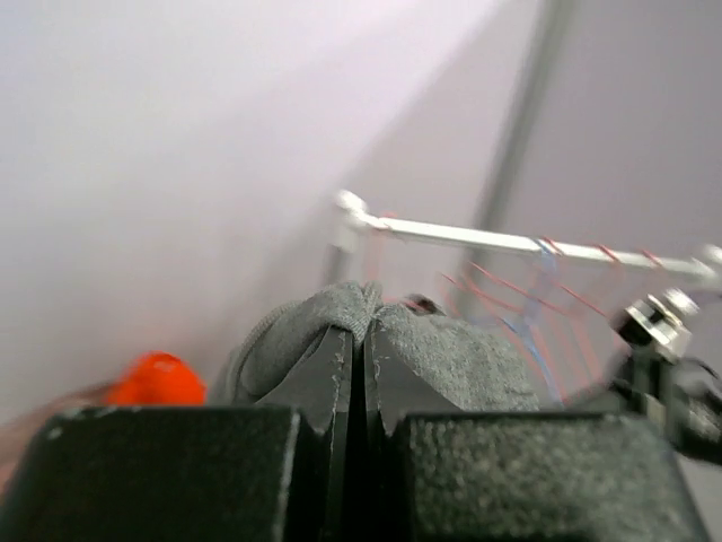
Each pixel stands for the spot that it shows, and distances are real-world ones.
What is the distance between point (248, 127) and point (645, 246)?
2.321 feet

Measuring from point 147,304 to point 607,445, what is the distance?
29.79 inches

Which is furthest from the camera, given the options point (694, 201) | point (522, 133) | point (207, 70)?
point (522, 133)

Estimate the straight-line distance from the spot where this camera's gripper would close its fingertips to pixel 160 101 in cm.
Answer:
54.9

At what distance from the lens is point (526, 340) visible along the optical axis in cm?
103.2

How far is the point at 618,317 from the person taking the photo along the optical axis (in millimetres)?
459

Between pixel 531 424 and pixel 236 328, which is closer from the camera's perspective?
pixel 531 424

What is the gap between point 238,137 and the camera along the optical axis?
0.65 m

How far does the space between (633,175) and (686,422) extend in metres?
0.56

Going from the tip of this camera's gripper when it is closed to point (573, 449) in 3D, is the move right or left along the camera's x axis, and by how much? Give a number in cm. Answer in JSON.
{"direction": "right", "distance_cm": 1.7}

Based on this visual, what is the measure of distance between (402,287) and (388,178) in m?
0.28

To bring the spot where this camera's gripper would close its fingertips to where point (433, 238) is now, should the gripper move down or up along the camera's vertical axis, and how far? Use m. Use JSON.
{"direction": "up", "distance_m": 0.053}

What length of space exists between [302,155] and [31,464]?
714 millimetres

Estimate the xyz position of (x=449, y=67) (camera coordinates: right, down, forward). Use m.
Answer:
(0.159, -0.359, 0.783)

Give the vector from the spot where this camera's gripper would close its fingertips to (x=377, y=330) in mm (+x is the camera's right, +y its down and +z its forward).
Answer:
(7, -1, -24)

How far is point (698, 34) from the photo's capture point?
0.68 metres

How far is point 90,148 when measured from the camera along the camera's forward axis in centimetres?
55.4

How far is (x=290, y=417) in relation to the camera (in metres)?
0.04

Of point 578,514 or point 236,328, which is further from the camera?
point 236,328

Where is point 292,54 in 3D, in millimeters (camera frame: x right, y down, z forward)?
(-97, -308, 634)

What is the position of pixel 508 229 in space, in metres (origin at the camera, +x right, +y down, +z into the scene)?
(0.349, -0.093, 1.039)

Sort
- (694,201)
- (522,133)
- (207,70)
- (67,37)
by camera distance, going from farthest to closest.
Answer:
(522,133) > (694,201) > (207,70) > (67,37)

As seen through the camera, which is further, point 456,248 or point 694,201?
point 456,248

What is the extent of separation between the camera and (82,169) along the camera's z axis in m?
0.56

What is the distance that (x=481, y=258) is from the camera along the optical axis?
3.701 ft

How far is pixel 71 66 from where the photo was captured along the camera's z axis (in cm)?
51.2

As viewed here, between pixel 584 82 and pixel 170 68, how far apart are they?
73.9cm
